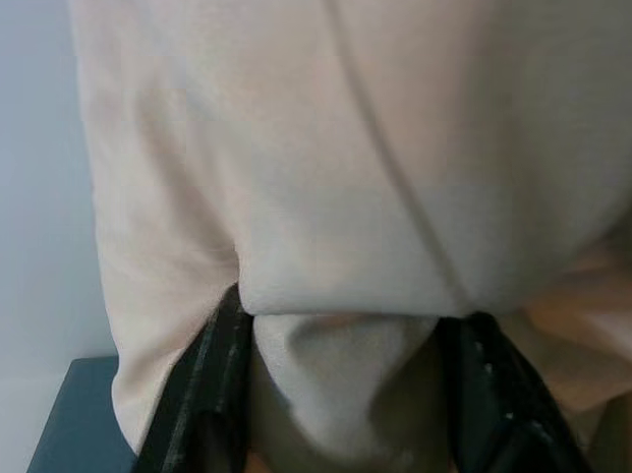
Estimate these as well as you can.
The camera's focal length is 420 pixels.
Find the distance between the spot at (x=441, y=248) and the camera. Answer in a sentence. Answer: The spot at (x=441, y=248) lies at roughly 62 mm from the camera.
What's the depth to the spot at (x=490, y=404)? Answer in a sentence. Answer: The spot at (x=490, y=404) appears at a camera distance of 67 mm.
Find the real distance, not the image one, between the spot at (x=169, y=338) and the spot at (x=275, y=343). Answer in a sentence. Answer: The Euclidean distance from the spot at (x=169, y=338) to the spot at (x=275, y=343) measures 51 mm.
Which of the spot at (x=169, y=338) and the spot at (x=473, y=383) is at the front, depth-wise? Answer in a sentence. Answer: Between the spot at (x=169, y=338) and the spot at (x=473, y=383), the one more in the foreground is the spot at (x=473, y=383).
Estimate the camera's range to the spot at (x=275, y=343). Answer in a sentence. Answer: From the lens, the spot at (x=275, y=343) is about 72 mm away.
how far is it the spot at (x=473, y=383) to the spot at (x=490, y=404)
Answer in a sentence. Answer: distance from the spot at (x=473, y=383) to the spot at (x=490, y=404) is roughly 4 mm
Tell me which of the spot at (x=164, y=244) and the spot at (x=209, y=96) sits nearer to the lens. Answer in a sentence. Answer: Measured from the camera, the closer of the spot at (x=164, y=244) and the spot at (x=209, y=96) is the spot at (x=209, y=96).
need distance the spot at (x=441, y=248) to the spot at (x=164, y=244)
Answer in a sentence. Answer: Going straight from the spot at (x=441, y=248) to the spot at (x=164, y=244) covers 73 mm.
